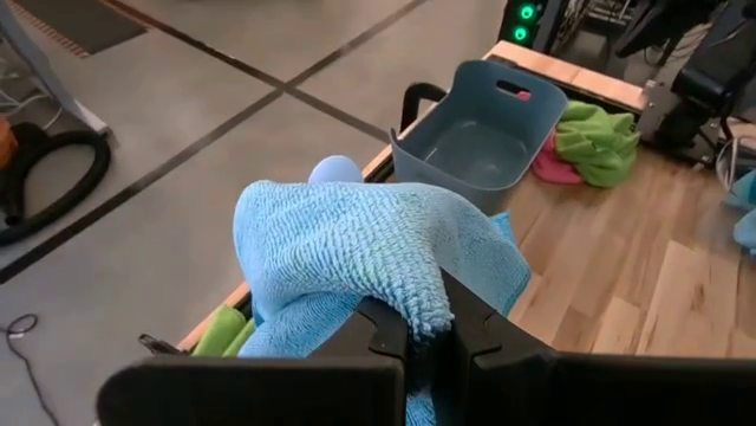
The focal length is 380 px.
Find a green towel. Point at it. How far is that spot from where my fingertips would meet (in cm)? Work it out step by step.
Where the fingertips would meet: at (416, 283), depth ≈ 11.0 cm
Green towel: at (597, 137), depth ≈ 61.9 cm
Forward = object depth - fingertip depth = 61.9 - 11.0 = 50.9 cm
Right of the fingertips ≈ 34.3 cm
Down from the fingertips ≈ -14.7 cm
Distance = √(forward² + right² + down²) = √(50.9² + 34.3² + (-14.7)²) = 63.1 cm
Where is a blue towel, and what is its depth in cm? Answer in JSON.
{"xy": [339, 241], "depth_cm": 9.5}
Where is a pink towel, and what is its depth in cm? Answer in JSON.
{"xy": [555, 170], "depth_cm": 63.4}
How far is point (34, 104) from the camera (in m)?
2.091
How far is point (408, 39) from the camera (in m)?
2.689
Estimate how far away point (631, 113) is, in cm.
73.9
